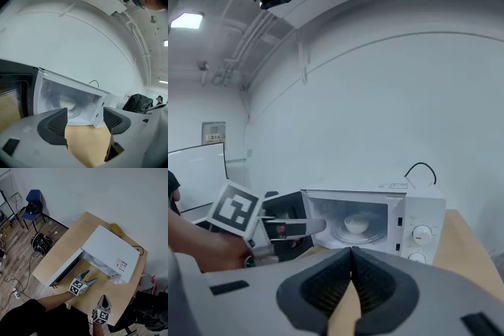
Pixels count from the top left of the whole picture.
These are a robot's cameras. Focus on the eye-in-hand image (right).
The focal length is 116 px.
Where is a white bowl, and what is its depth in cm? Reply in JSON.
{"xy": [357, 222], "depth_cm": 41.4}
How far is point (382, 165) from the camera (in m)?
0.784
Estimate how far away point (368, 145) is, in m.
0.794
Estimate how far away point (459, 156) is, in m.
0.552
